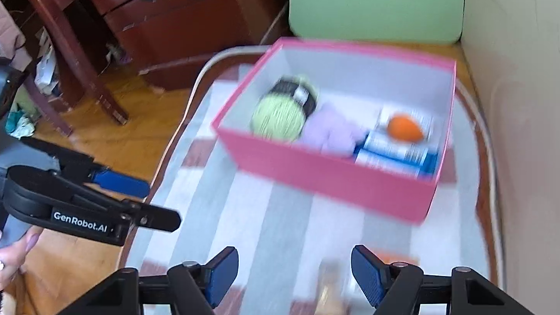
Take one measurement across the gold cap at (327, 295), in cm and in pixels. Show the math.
Real size ~ 3.0 cm
Endpoints: (316, 294), (345, 297)
Size in pixels = sqrt((345 - 316)**2 + (297 - 294)**2) = 29 px
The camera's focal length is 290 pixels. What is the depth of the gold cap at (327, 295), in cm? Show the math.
Depth = focal length * real size / size in pixels = 290 * 3.0 / 29 = 30.0 cm
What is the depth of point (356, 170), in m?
0.281
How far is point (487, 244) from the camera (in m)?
0.287
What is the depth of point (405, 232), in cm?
32.6
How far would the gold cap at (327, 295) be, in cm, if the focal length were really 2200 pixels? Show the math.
Depth = focal length * real size / size in pixels = 2200 * 3.0 / 29 = 227.6 cm
